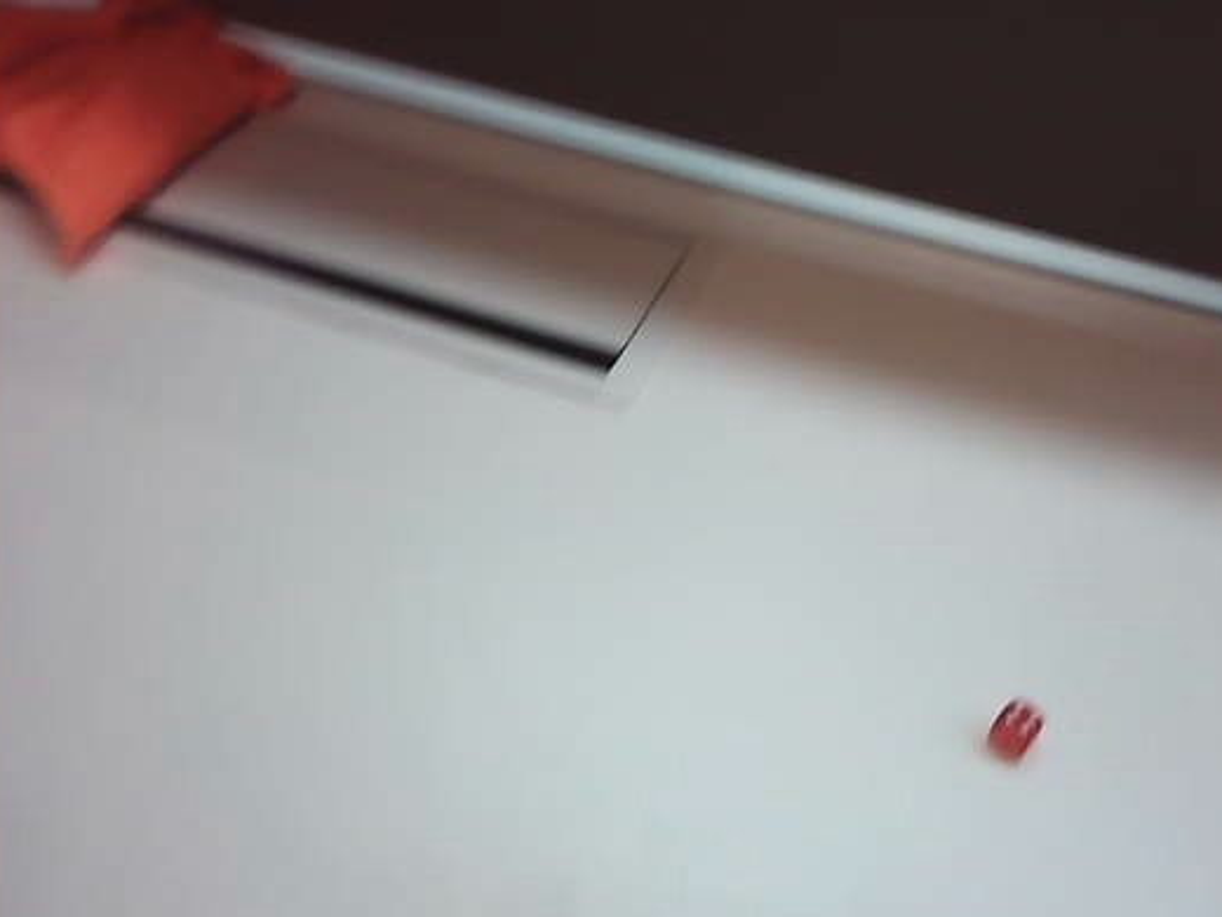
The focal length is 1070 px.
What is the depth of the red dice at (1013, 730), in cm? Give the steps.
Actual size ≈ 1.8 cm
Edges: (997, 753), (1032, 706)
Apparent size = √((1032 − 997)² + (753 − 706)²) = 59 px
Depth = focal length × actual size ÷ apparent size = 1070 × 1.8 ÷ 59 = 32.6 cm
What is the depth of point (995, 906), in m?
0.292
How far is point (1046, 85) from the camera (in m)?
0.415
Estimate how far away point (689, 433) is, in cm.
40.1
